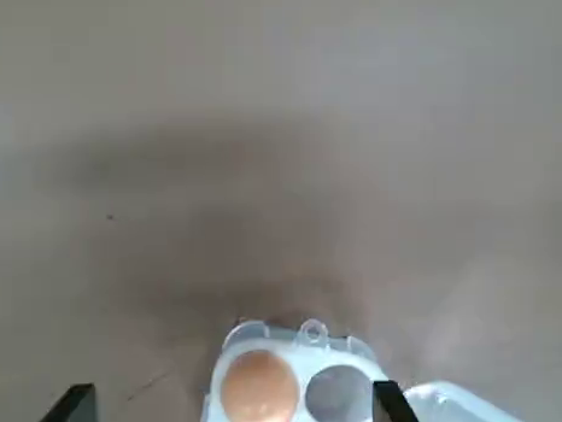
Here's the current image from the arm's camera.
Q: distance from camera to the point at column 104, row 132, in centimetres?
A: 26.5 cm.
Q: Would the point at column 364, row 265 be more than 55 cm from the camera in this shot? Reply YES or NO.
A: NO.
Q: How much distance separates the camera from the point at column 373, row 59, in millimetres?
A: I'd estimate 258 mm.
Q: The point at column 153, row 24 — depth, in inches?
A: 10.0 in or so.
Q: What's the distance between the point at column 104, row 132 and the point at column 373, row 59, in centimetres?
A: I'd say 15.6 cm.
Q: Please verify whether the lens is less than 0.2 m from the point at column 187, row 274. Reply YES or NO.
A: NO.
